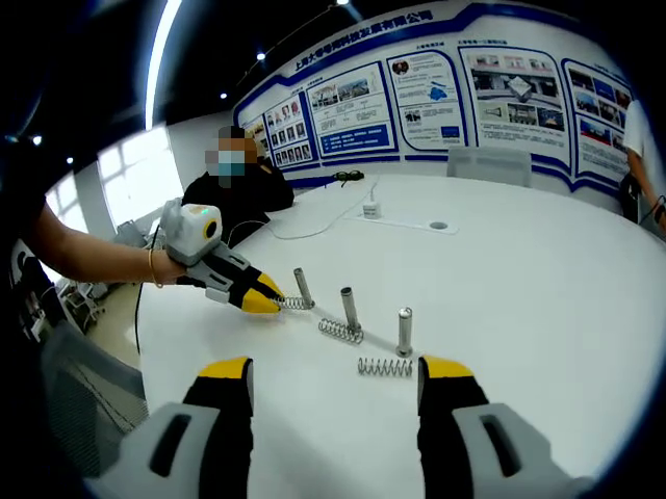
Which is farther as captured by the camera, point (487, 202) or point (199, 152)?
point (199, 152)

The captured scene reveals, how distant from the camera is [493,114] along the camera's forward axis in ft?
3.995

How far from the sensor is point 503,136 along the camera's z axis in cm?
127.0

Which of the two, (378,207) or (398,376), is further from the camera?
(378,207)

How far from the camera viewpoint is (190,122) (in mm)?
3188

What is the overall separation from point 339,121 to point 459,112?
146.1 centimetres

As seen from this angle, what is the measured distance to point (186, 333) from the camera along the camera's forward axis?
0.274 meters

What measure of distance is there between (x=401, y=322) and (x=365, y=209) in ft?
1.285

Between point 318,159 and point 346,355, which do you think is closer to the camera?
point 346,355

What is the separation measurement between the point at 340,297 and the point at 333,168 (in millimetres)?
2848

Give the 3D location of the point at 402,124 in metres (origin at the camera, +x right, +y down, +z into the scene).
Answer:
(0.676, -1.373, 1.886)

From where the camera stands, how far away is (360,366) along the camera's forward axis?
0.190 m

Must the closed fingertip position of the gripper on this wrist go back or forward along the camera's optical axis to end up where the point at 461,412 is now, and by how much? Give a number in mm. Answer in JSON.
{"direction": "back", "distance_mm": 73}

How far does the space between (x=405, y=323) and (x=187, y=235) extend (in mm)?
252

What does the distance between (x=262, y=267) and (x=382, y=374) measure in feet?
1.054

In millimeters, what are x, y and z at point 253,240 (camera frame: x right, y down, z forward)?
(-232, -46, 578)

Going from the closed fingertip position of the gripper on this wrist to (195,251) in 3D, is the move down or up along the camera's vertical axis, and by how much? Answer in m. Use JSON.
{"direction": "up", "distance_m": 0.069}

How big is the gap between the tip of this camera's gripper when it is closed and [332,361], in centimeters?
9.5

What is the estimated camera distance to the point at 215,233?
0.259 m

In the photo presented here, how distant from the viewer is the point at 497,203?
510mm

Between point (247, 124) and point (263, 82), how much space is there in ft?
3.510

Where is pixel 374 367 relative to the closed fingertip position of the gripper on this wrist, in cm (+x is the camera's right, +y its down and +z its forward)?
(3.3, 4.6, 6.7)

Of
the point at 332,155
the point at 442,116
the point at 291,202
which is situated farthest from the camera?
the point at 332,155

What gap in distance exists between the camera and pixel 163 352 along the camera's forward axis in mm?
236

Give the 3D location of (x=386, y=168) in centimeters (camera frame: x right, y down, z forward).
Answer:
(57.5, -101.6, 233.1)

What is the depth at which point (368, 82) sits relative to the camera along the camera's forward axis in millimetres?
1809

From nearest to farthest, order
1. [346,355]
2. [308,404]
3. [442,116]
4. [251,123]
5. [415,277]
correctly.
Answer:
[308,404], [346,355], [415,277], [442,116], [251,123]
